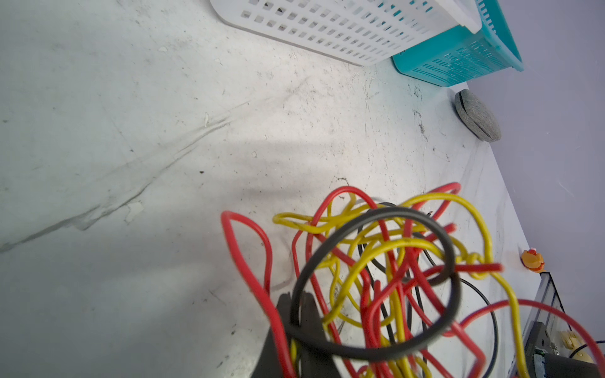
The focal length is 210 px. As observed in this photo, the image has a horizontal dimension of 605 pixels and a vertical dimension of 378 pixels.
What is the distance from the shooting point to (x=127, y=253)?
0.335 feet

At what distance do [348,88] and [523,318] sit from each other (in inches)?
18.12

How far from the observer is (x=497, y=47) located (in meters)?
0.248

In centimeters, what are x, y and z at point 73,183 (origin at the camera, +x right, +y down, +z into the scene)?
(-10.3, -0.1, 9.8)

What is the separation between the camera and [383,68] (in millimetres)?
301

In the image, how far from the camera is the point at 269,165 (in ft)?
0.518

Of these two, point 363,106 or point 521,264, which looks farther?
point 521,264

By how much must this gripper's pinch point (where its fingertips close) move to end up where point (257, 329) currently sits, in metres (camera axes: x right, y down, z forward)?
(-0.023, 0.028, 0.031)

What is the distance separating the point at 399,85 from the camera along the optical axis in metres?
0.317

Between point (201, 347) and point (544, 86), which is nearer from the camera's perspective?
point (201, 347)

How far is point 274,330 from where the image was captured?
0.065 m

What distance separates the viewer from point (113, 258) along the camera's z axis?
0.099 meters

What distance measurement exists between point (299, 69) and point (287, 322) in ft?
0.644

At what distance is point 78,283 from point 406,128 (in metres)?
0.338

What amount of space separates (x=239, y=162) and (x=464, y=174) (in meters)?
0.404

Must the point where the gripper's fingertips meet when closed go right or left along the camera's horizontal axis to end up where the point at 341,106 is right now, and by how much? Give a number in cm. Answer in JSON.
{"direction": "right", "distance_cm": 4.7}

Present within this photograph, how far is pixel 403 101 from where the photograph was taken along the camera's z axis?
1.022 feet

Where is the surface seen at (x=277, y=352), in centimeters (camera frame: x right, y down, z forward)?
(-0.6, 4.4, 6.1)

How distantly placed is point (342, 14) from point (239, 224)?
16.5 centimetres

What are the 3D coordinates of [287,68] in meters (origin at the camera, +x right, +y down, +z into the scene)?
(-0.009, -0.101, 0.194)

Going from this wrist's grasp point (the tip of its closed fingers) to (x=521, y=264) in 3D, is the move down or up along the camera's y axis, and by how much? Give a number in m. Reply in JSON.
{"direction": "down", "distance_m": 0.094}

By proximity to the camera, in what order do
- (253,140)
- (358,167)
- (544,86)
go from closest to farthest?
(253,140), (358,167), (544,86)

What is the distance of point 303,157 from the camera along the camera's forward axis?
17.8cm

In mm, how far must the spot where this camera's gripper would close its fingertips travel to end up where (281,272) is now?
49

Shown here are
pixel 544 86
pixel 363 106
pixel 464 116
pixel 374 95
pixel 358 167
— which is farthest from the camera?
pixel 544 86

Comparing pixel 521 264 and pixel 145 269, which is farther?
pixel 521 264

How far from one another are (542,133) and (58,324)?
0.810 meters
